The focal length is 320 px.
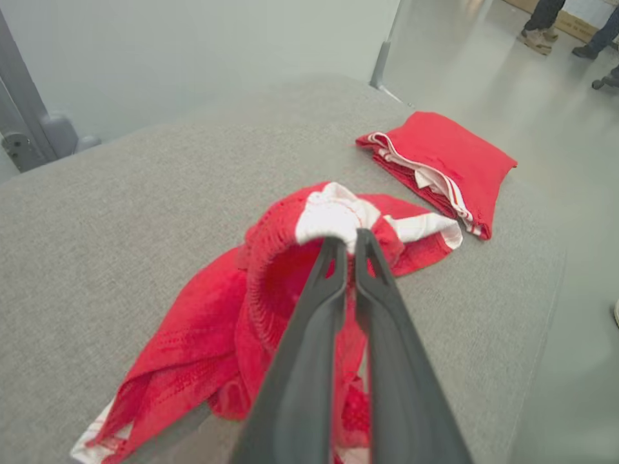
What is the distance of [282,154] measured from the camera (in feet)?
1.081

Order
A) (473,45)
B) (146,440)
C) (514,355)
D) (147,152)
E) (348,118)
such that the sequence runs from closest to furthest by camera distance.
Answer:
(146,440), (514,355), (147,152), (348,118), (473,45)

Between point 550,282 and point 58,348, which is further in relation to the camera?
point 550,282

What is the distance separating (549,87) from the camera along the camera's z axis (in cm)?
152.0

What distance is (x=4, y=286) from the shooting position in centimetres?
19.9

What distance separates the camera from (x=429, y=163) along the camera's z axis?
1.031ft

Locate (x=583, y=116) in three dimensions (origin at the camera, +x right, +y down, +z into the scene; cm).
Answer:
(138.2, -58.7, 139.9)

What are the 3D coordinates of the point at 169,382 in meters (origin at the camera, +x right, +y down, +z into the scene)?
(-0.077, 0.084, 0.182)

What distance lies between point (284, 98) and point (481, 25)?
7.299ft

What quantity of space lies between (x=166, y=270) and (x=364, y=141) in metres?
0.234

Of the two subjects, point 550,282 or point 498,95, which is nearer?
point 550,282

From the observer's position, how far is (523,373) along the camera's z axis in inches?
9.93

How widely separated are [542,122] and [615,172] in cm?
36.3

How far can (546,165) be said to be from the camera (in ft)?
3.502

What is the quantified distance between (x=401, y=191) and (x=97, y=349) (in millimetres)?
280

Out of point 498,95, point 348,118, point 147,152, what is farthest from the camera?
point 498,95

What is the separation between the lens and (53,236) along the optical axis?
0.740 ft

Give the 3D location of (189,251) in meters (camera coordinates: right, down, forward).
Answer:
(-0.092, 0.015, 0.252)

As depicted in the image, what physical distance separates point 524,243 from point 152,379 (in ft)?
1.181

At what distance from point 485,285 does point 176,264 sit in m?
0.267

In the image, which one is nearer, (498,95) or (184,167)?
(184,167)

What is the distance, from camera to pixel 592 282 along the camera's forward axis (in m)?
0.758

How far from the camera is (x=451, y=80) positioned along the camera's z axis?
136.9cm
